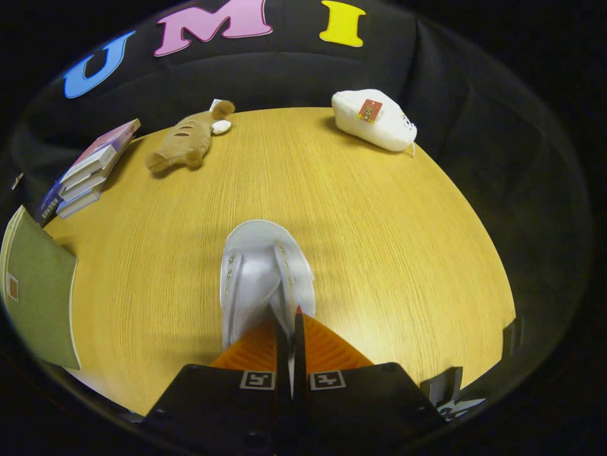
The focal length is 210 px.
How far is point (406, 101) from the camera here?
0.57 meters

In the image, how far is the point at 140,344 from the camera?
149mm

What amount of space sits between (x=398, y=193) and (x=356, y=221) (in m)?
0.10

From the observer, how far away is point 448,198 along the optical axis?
0.30m

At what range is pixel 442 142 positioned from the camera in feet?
1.79

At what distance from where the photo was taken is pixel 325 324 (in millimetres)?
183

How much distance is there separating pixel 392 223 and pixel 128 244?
383 millimetres

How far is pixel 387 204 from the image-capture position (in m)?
0.28

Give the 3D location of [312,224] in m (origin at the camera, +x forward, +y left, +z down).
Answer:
(0.257, -0.011, -0.005)

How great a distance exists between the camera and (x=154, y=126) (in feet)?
1.56

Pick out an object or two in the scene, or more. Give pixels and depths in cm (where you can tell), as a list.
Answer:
- brown plush toy (186, 142): 30.1 cm
- white shoe (256, 272)
- white pouch (373, 121): 29.2 cm
- wooden table (377, 240): 24.4 cm

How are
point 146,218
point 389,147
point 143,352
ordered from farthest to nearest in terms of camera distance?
point 389,147, point 146,218, point 143,352

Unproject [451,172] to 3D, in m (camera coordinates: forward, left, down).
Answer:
(0.558, -0.513, -0.224)

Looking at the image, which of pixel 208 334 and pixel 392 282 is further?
pixel 392 282

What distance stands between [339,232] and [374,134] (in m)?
0.23

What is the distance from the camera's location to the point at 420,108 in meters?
0.54

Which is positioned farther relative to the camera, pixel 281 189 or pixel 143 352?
pixel 281 189

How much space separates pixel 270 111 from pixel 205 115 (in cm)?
19.3
